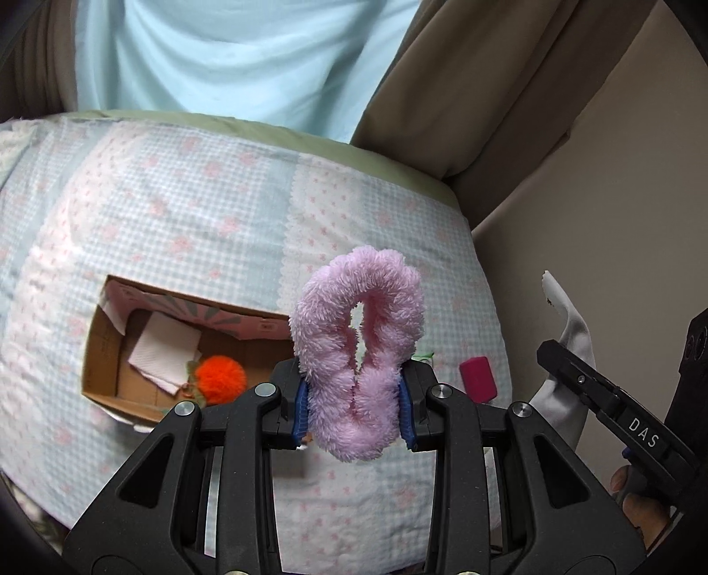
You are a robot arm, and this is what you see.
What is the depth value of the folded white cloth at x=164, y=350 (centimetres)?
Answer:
32.7 centimetres
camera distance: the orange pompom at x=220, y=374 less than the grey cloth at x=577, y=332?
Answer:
no
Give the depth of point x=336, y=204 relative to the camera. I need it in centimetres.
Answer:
61.8 centimetres
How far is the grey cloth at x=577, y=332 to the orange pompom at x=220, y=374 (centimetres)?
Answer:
38.7 centimetres
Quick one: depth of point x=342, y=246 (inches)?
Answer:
22.3 inches
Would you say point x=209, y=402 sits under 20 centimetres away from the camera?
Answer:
no
